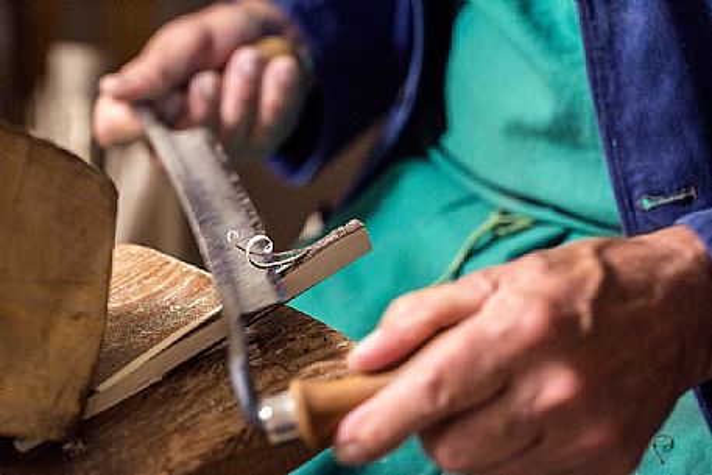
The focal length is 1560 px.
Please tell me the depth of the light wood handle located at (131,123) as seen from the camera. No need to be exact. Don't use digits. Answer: Thirty-three inches
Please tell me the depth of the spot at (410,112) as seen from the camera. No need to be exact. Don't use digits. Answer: Thirty-five inches
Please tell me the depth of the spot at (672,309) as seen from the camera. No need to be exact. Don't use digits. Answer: Twenty-four inches
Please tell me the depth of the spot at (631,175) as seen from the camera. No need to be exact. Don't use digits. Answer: Twenty-nine inches
